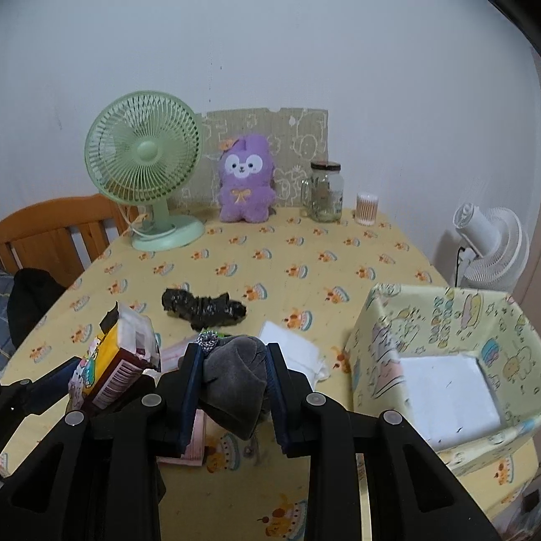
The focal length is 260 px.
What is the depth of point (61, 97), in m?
0.511
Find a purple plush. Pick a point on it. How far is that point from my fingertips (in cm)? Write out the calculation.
Where the fingertips would meet: pixel (234, 357), depth ~ 12.9 cm
Purple plush: pixel (245, 183), depth ~ 56.2 cm
Ahead = object depth - fingertip depth = 56.2 - 12.9 = 43.3 cm
Right of the fingertips ~ 3.0 cm
Down from the fingertips ~ -27.5 cm
Total distance = sqrt(ahead**2 + right**2 + down**2) = sqrt(43.3**2 + 3.0**2 + (-27.5)**2) = 51.4 cm
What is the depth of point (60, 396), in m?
0.123
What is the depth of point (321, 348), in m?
0.275
